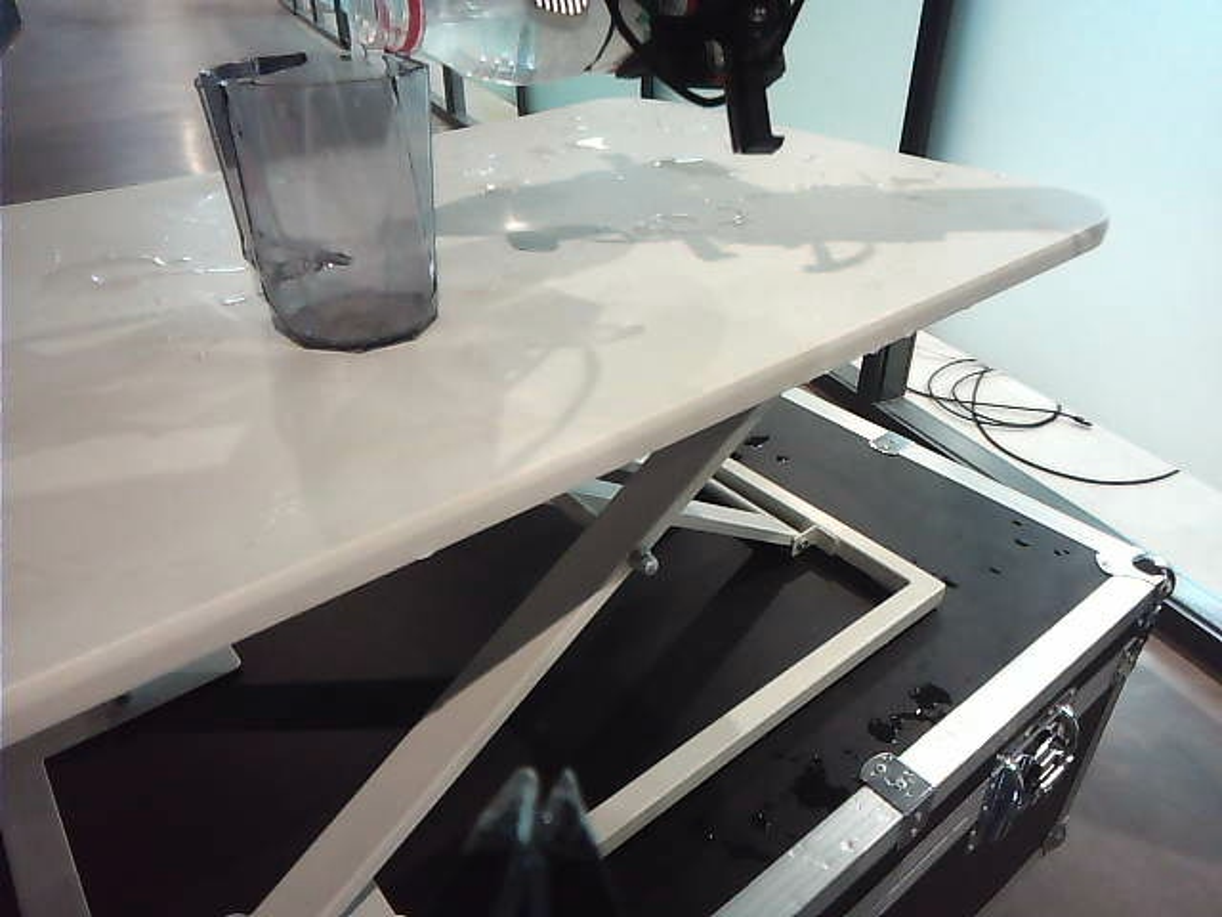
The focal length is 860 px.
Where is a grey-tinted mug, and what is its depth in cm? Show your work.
Position in the image: (335, 201)
Edge pixels: (310, 59), (329, 348)
Size in the image = √((329 − 310)² + (348 − 59)²) = 290 px
True size ≈ 11.3 cm
Distance = focal length × true size / size in the image = 860 × 11.3 / 290 = 33.5 cm
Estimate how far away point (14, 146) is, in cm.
357.7
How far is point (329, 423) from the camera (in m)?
0.312
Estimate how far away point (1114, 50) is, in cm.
121.6
